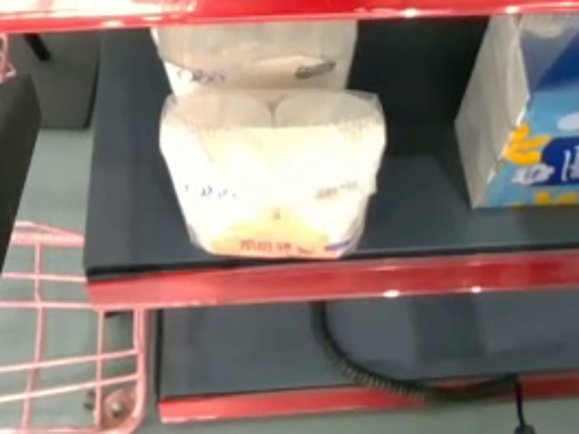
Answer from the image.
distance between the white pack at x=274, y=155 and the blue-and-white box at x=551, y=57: 203 millimeters.
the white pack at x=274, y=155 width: 147 millimeters.
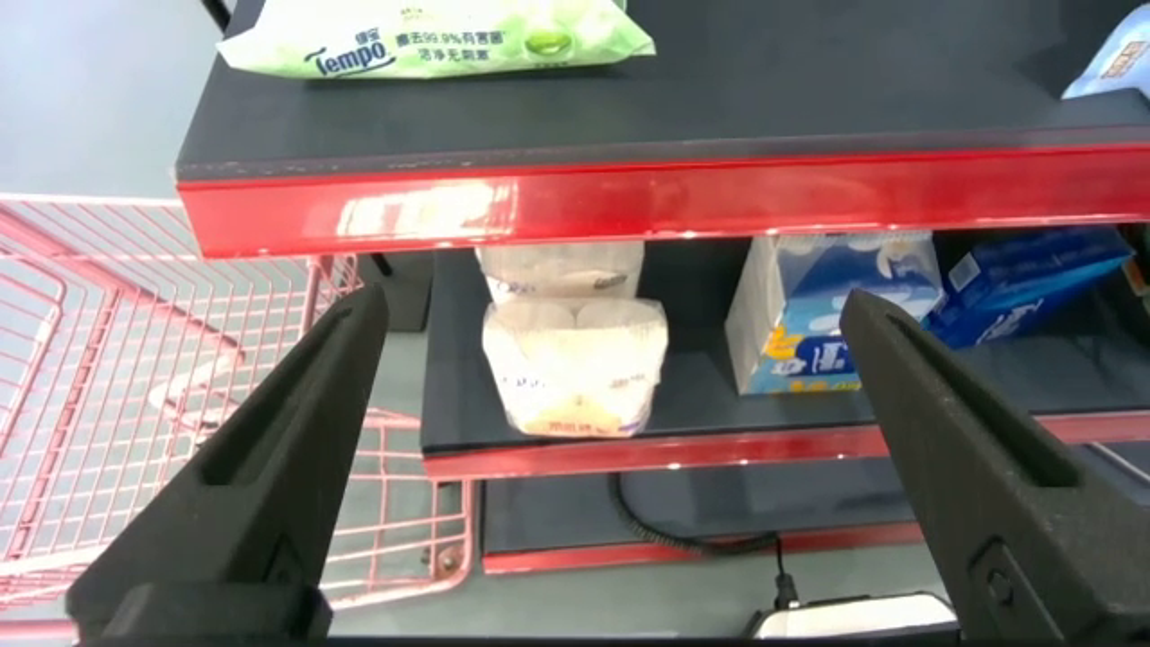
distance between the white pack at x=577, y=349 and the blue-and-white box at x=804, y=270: 202 millimeters.
